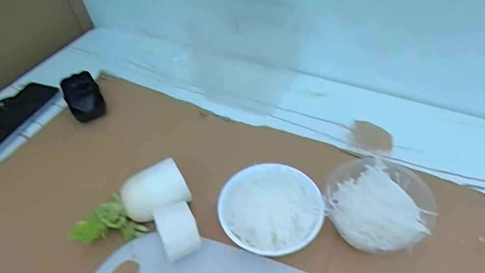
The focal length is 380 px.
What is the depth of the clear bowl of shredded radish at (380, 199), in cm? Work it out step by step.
Endpoints: (325, 207), (437, 207)
Actual size ≈ 12.4 cm
Apparent size = 437 - 325 = 112 px
Distance from the camera = focal length * actual size / apparent size = 380 * 12.4 / 112 = 42.1 cm
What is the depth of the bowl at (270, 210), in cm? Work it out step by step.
Endpoints: (217, 210), (324, 210)
Actual size ≈ 12.2 cm
Apparent size = 324 - 217 = 107 px
Distance from the camera = focal length * actual size / apparent size = 380 * 12.2 / 107 = 43.3 cm
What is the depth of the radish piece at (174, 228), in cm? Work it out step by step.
Endpoints: (169, 205), (187, 255)
Actual size ≈ 5.9 cm
Apparent size = sqrt((187 - 169)^2 + (255 - 205)^2) = 53 px
Distance from the camera = focal length * actual size / apparent size = 380 * 5.9 / 53 = 42.3 cm
